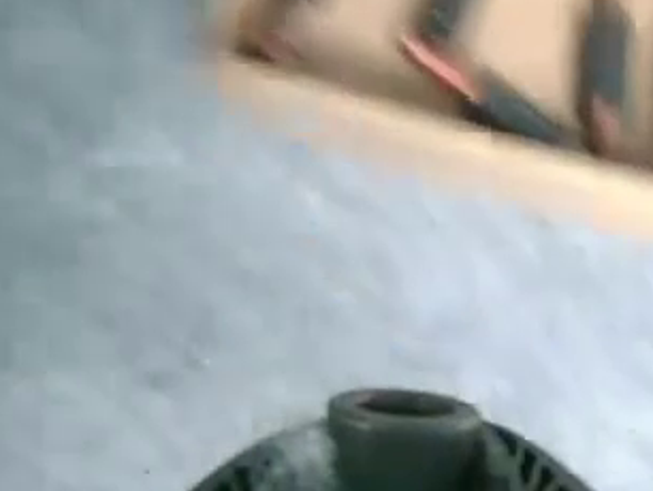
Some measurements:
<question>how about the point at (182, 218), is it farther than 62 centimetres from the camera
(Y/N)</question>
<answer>N.</answer>
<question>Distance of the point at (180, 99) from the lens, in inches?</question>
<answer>13</answer>
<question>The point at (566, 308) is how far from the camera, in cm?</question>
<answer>31</answer>
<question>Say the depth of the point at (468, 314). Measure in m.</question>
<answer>0.31</answer>
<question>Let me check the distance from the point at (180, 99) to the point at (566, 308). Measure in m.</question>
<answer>0.14</answer>
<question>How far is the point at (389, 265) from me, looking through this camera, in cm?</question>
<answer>31</answer>
